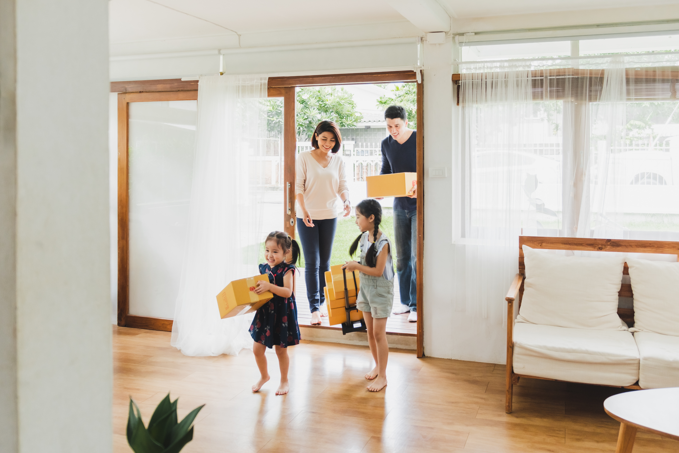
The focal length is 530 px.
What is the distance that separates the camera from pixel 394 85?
307 inches

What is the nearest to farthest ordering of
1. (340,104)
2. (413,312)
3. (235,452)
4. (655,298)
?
(235,452) < (655,298) < (413,312) < (340,104)

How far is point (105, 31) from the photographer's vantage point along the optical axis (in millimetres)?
895

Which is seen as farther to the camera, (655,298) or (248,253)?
(248,253)

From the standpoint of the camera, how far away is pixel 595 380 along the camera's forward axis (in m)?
2.72

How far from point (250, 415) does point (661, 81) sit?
3.12 metres

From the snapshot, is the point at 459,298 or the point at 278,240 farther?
the point at 459,298

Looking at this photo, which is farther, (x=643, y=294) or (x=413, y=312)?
(x=413, y=312)

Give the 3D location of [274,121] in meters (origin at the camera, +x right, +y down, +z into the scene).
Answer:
(-0.51, -0.82, 4.16)

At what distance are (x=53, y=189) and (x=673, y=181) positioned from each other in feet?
11.5

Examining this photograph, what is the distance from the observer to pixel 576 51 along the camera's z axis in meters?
3.50

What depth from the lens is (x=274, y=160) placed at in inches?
164

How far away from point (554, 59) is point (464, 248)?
1359 mm

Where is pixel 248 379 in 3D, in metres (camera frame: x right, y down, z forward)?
(-0.59, 0.98, 3.40)

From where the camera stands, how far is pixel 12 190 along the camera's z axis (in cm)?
77

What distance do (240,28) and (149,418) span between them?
2.80 metres

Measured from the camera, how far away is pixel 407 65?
374 cm

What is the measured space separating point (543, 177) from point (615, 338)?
1123 millimetres

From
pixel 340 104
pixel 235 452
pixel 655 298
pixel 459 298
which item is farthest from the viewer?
pixel 340 104

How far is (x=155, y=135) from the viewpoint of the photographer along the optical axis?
179 inches

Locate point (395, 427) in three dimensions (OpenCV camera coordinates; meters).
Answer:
(0.28, 1.02, 2.69)

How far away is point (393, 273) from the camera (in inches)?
130

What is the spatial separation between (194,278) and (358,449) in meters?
2.15
